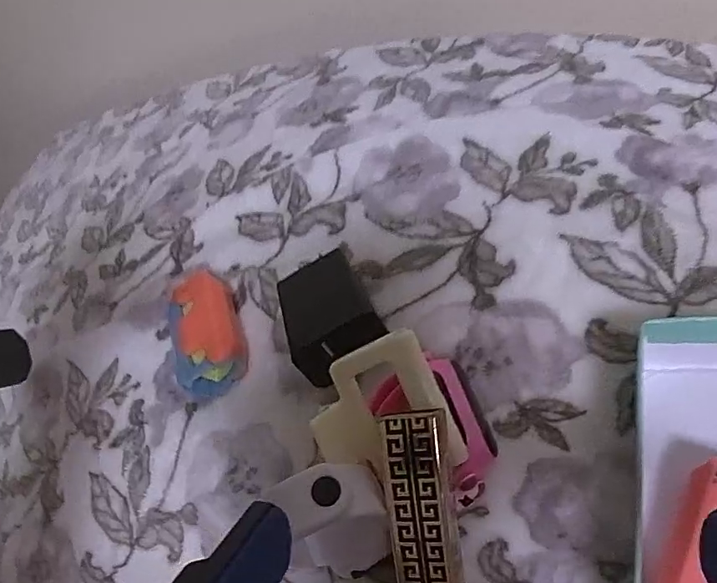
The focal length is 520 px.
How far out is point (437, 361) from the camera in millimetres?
203

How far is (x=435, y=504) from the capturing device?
15.1 centimetres

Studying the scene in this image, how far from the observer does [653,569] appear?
134 millimetres

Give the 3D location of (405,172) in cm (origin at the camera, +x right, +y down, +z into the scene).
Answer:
(2.5, -6.9, 29.3)

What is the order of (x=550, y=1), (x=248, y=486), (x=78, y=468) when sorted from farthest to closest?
(x=550, y=1)
(x=78, y=468)
(x=248, y=486)

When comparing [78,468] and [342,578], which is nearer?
[342,578]

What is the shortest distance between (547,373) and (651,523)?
0.07 meters

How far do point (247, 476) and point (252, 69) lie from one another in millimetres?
429

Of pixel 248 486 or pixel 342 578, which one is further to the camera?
pixel 248 486

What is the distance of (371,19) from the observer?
1.412 ft

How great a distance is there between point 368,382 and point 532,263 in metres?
0.10

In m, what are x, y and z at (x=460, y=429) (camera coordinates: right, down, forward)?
(0.037, 0.051, 0.183)

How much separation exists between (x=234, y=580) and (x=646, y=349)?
16.3 centimetres

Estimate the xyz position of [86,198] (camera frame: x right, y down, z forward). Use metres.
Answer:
(-0.295, -0.104, 0.488)

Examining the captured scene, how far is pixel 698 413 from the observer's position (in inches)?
6.30

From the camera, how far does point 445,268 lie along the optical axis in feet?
0.82

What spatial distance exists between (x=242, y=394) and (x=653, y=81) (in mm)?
318

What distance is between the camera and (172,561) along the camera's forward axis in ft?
0.70

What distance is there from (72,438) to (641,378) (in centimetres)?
32.3

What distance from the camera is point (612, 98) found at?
28.5 centimetres

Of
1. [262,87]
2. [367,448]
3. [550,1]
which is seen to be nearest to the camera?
[367,448]

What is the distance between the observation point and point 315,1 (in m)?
0.44

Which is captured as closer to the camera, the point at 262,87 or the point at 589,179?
the point at 589,179
